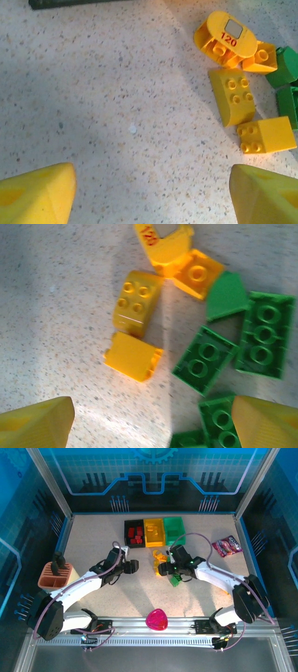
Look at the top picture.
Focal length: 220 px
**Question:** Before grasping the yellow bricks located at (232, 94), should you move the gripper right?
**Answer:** yep

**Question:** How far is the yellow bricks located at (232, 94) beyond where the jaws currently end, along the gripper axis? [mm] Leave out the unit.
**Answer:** 135

